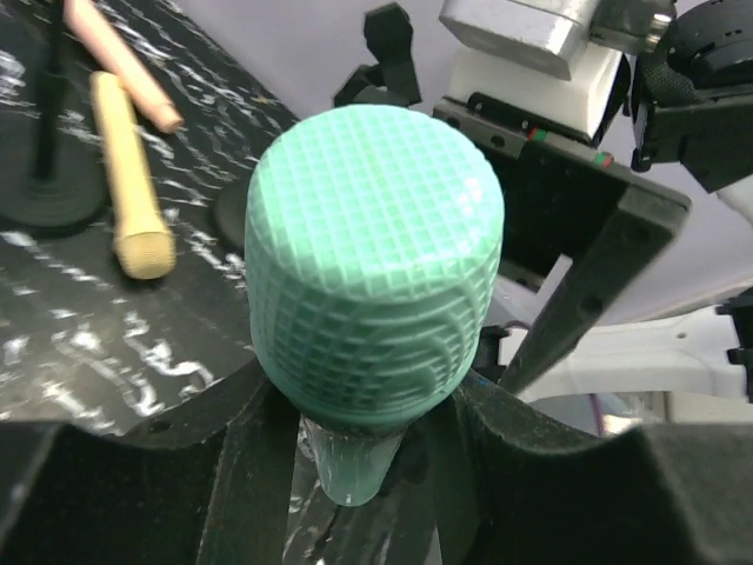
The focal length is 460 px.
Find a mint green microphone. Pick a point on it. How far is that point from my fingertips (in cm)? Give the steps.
Where the fingertips would meet: at (362, 342), depth ≈ 14.9 cm
Mint green microphone: at (374, 217), depth ≈ 6.4 cm
Forward = object depth - fingertip depth = 6.4 - 14.9 = -8.5 cm
Right of the fingertips ≈ 0.3 cm
Down from the fingertips ≈ -2.8 cm
Total distance = √(forward² + right² + down²) = √((-8.5)² + 0.3² + (-2.8)²) = 9.0 cm
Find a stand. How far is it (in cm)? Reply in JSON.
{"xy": [53, 188], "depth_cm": 41.3}
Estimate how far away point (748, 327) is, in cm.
36.6
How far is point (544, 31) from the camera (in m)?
0.131
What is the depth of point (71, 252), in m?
0.415
